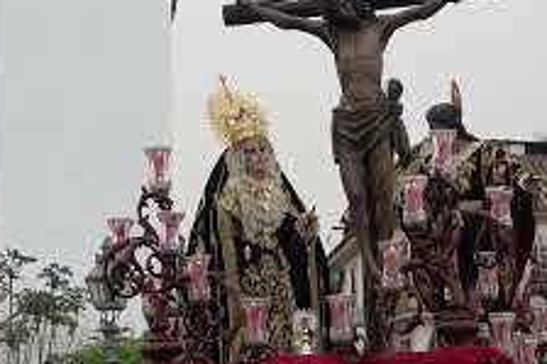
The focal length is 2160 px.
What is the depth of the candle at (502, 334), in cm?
1593.8
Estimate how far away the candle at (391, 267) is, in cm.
1555.5
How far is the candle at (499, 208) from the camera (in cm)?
1607.8
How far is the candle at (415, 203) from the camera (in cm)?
1510.2
